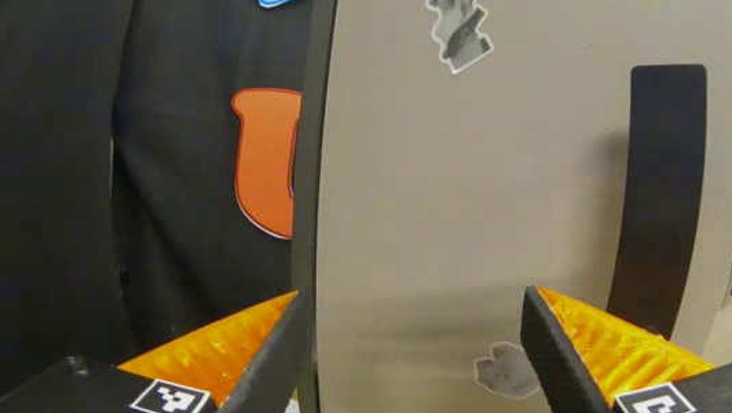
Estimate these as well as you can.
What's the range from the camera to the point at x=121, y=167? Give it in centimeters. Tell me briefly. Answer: It's roughly 78.3 cm from the lens.
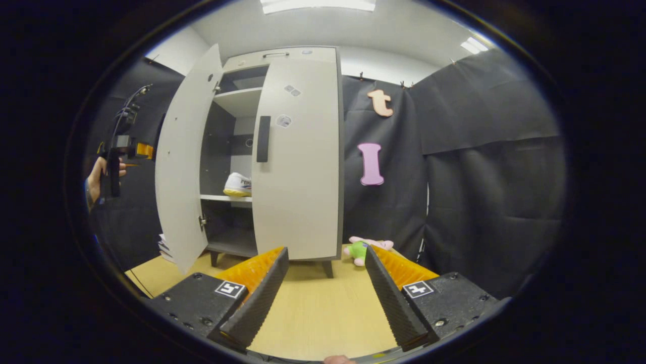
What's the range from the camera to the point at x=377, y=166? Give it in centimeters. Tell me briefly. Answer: It's roughly 95.5 cm from the lens.
